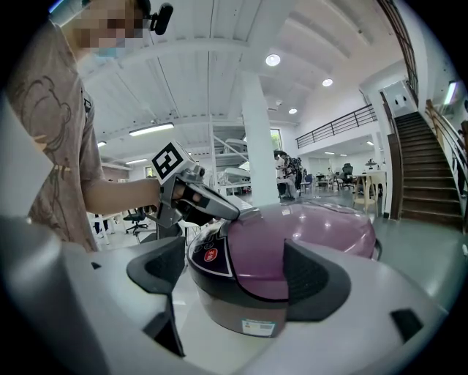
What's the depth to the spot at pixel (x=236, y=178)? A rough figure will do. 1.5 m
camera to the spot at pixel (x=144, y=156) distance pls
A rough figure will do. 4.2 m
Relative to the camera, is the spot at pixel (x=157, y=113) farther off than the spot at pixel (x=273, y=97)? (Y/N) N
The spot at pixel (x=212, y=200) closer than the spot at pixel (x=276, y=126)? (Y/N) Y
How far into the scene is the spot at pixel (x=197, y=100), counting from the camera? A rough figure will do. 2.0 m
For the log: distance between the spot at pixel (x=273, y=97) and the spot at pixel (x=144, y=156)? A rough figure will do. 7.5 m
